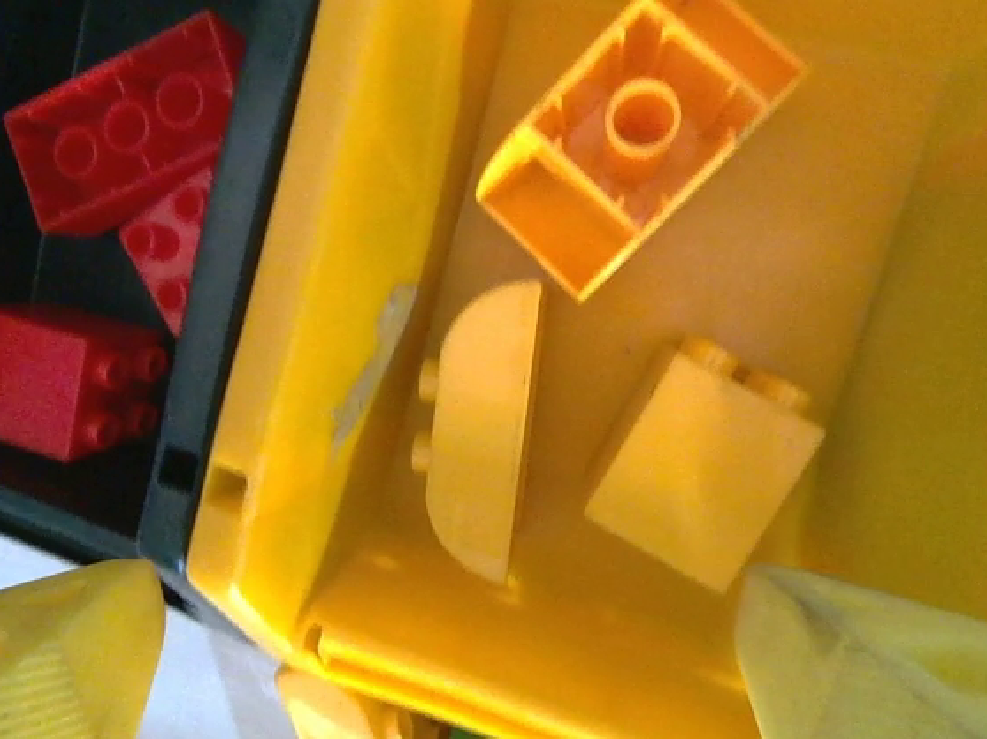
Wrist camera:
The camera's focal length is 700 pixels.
Question: To slide the black bin seen at (241, 259) to the horizontal centre of the photo, which way should it move, left or right?
Answer: right

Question: Which vertical rule-of-thirds line is the yellow bin seen at (321, 276) nearer to: left or right?
Answer: left

